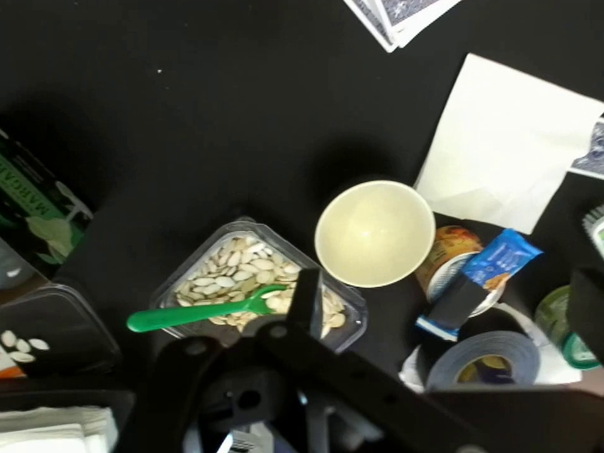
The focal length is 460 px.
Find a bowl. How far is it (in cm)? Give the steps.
Position in the image: (374, 234)
Opposite edges: (319, 261), (429, 206)
Apparent size = sqrt((429 - 319)^2 + (261 - 206)^2) = 123 px
Real size: about 11.5 cm
Distance = focal length * real size / apparent size = 460 * 11.5 / 123 = 43.0 cm
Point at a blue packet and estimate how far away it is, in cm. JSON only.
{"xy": [501, 258], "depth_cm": 46.7}
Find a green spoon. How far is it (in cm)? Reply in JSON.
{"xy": [207, 311], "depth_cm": 42.7}
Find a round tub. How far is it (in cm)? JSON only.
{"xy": [448, 250], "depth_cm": 47.7}
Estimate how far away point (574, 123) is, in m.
0.49
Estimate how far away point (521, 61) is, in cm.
44.9
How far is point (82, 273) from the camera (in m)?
0.47
